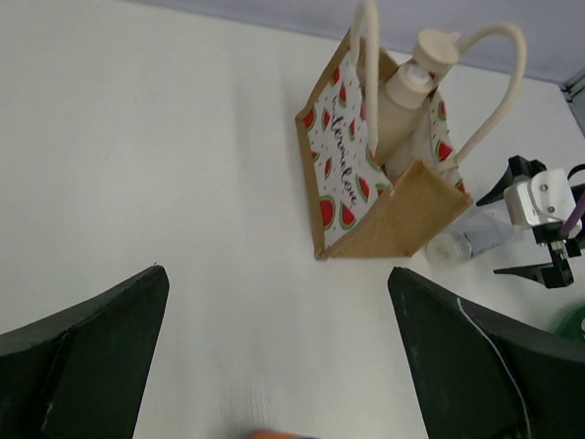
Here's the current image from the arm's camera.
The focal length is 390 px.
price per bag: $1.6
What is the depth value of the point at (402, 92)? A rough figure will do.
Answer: ~41 cm
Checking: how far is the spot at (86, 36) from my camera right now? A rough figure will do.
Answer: ~51 cm
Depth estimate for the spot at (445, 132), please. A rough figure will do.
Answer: ~41 cm
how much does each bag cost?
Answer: each bag costs $1.6.
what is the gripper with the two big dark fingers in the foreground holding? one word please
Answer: nothing
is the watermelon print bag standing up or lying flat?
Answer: standing up
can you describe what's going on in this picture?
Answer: a bag with a watermelon print and pale handles stands on a white table with some beige bottle-like items inside. a clear plastic-looking item lies beside it, next to a black and white robotic gripper at the right edge. two dark gripper fingers reach in from the bottom corners, and a bit of something orange shows at the bottom edge.
